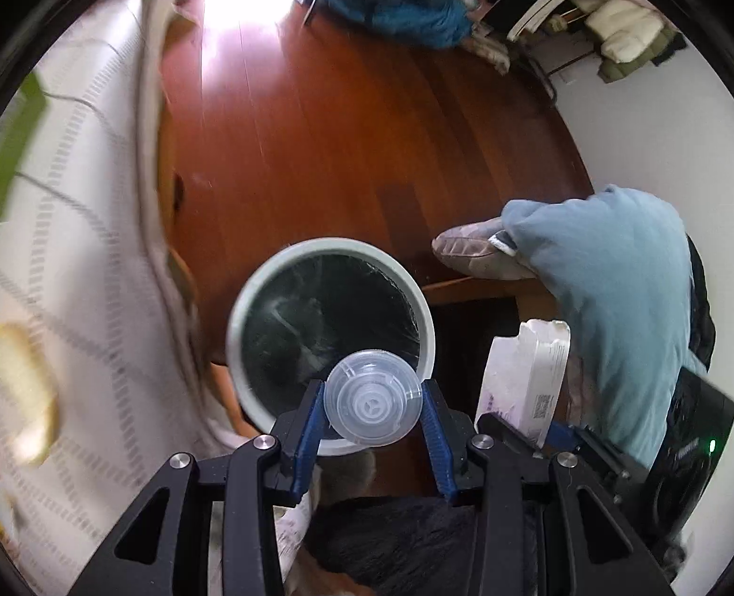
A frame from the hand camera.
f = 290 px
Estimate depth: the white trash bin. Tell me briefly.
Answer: Along the camera's viewing axis, the white trash bin is 28.6 centimetres out.
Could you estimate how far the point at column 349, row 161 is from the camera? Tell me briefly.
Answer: The point at column 349, row 161 is at a depth of 63.4 centimetres.
